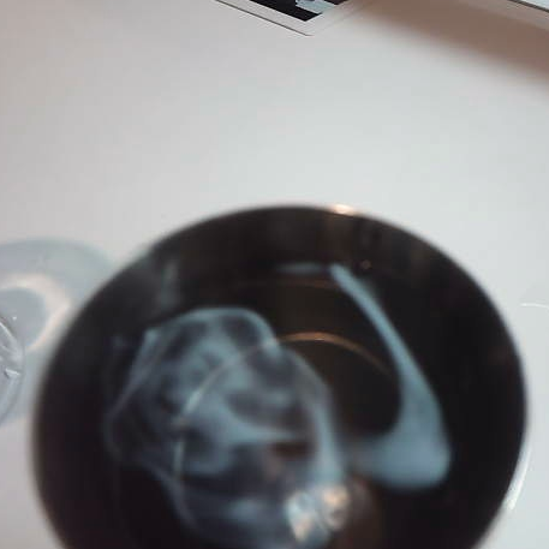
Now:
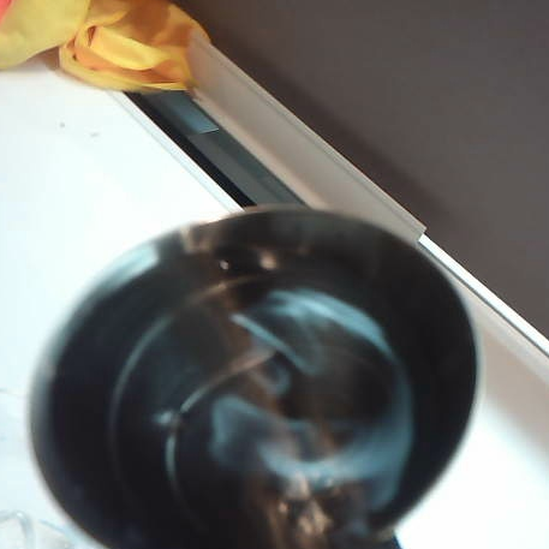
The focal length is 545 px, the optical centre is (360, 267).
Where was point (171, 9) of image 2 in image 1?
out of view
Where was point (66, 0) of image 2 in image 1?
out of view
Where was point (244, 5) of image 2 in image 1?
out of view
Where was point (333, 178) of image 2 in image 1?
out of view
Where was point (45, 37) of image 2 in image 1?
out of view
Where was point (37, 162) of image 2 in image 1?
out of view
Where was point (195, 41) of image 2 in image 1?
out of view
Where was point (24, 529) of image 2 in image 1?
out of view
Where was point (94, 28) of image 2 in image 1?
out of view
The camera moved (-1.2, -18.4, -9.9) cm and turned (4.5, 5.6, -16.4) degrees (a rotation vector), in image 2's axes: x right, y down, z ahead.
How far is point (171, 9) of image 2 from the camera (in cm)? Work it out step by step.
Match in image 1: out of view, so can't triangulate
Depth ~ 65.5 cm
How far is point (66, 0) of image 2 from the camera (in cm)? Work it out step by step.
Match in image 1: out of view, so can't triangulate
Depth ~ 54.3 cm
